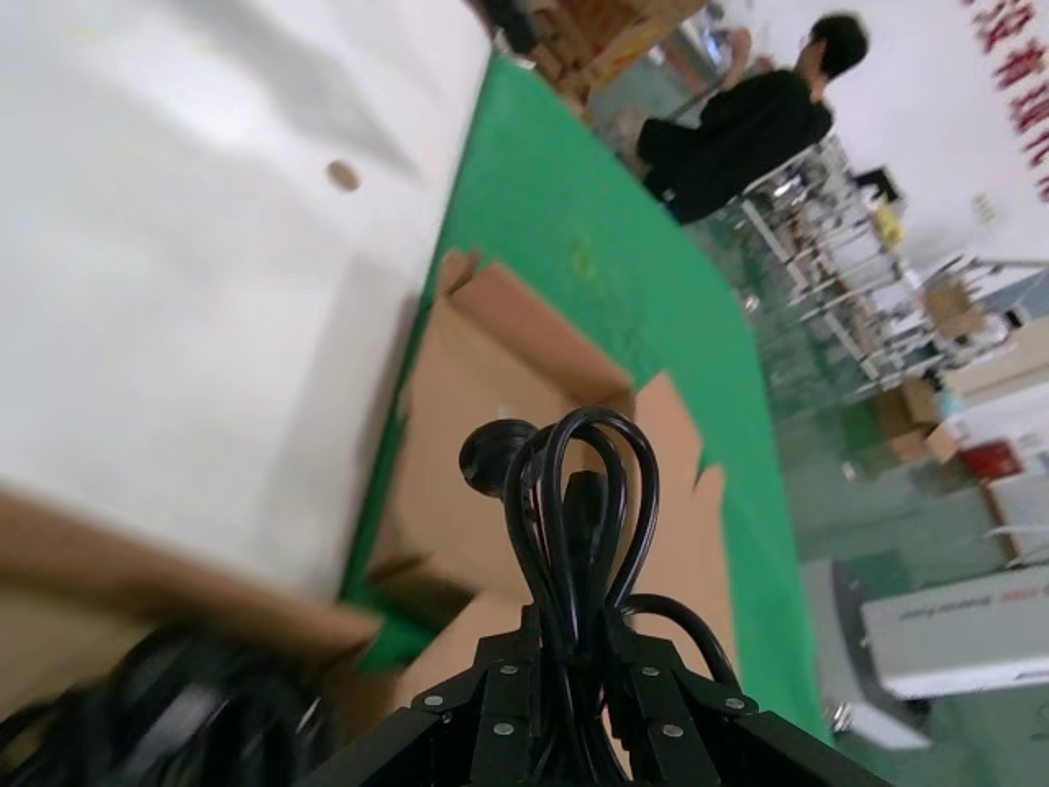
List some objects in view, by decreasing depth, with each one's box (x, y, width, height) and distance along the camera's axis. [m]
brown cardboard box: [874, 379, 83, 85]; 4.882 m
metal frame rack: [726, 136, 239, 258]; 4.558 m
brown cardboard box: [923, 280, 64, 61]; 4.545 m
white machine: [803, 561, 246, 188]; 2.167 m
open cardboard box: [369, 252, 365, 402]; 0.524 m
open cardboard box: [0, 489, 379, 229]; 0.245 m

